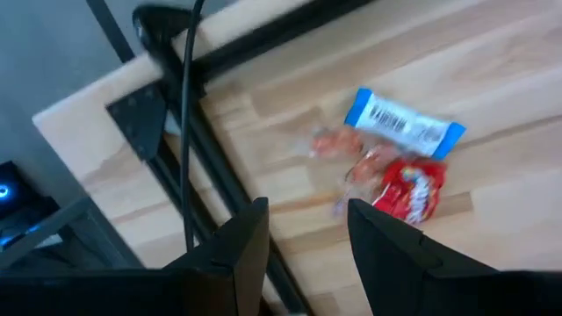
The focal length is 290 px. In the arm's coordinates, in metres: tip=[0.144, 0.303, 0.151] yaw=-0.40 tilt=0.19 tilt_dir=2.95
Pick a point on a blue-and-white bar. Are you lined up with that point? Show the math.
Blue-and-white bar: at (404, 127)
Where the gripper would land: (328, 116)
Offset right in the picture ≈ 0.062 m
Offset up in the picture ≈ -0.003 m
Picture right, in the arm's axes = (cos(yaw), sin(yaw)) = (cos(-0.40), sin(-0.40)) = (0.921, -0.389)
Picture up, in the arm's axes = (-sin(yaw), cos(yaw)) = (0.389, 0.921)
Move = offset right · picture right + offset up · picture up = 0.062 · (0.921, -0.389) + (-0.003) · (0.389, 0.921) = (0.056, -0.027) m
New position = tip + move = (0.144, 0.303) + (0.056, -0.027) = (0.200, 0.276) m
Distance to move = √(0.056² + (-0.027)²) = 0.062 m
Lined up (within 0.02 m)? 0.062 ≥ 0.02, so no
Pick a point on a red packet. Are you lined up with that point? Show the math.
Red packet: at (413, 190)
Where the gripper would land: (328, 116)
Offset right in the picture ≈ 0.075 m
Offset up in the picture ≈ -0.054 m
Picture right, in the arm's axes = (cos(yaw), sin(yaw)) = (cos(-0.40), sin(-0.40)) = (0.921, -0.389)
Picture up, in the arm's axes = (-sin(yaw), cos(yaw)) = (0.389, 0.921)
Move = offset right · picture right + offset up · picture up = 0.075 · (0.921, -0.389) + (-0.054) · (0.389, 0.921) = (0.048, -0.079) m
New position = tip + move = (0.144, 0.303) + (0.048, -0.079) = (0.192, 0.224) m
Distance to move = √(0.048² + (-0.079)²) = 0.092 m
Lined up (within 0.02 m)? 0.092 ≥ 0.02, so no
